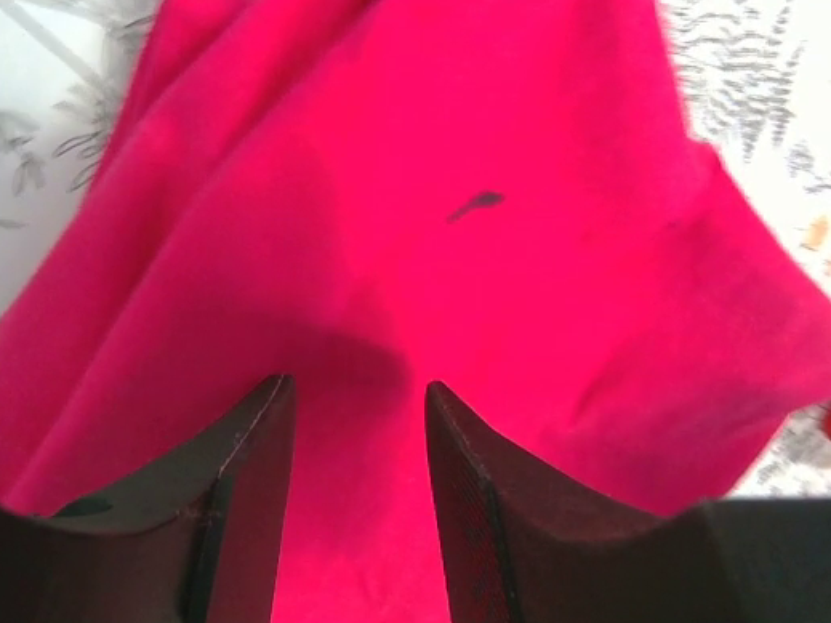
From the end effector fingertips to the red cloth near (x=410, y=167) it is 5.4 centimeters.
